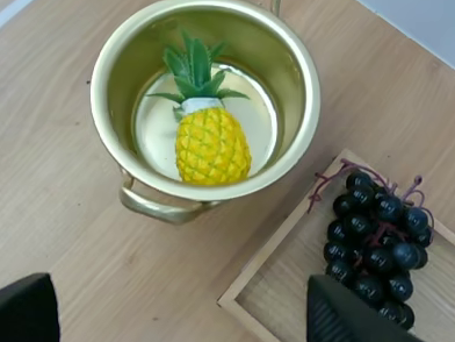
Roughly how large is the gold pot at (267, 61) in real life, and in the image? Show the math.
True size ≈ 16.3 cm
Opposite edges: (100, 133), (305, 50)
Apparent size = √((305 − 100)² + (133 − 50)²) = 221 px
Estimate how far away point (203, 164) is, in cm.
32.4
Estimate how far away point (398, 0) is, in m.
0.426
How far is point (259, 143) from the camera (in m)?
0.377
